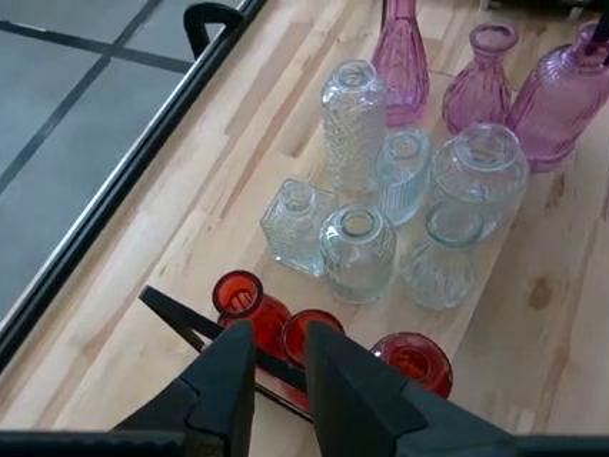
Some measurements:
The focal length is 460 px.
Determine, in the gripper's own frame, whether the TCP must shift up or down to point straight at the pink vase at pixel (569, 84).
In the gripper's frame, pointing straight at the pink vase at pixel (569, 84) requires the gripper to move up.
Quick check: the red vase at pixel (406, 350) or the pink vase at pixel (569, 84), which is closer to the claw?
Comparing the red vase at pixel (406, 350) with the pink vase at pixel (569, 84), the fingertips are nearer to the red vase.
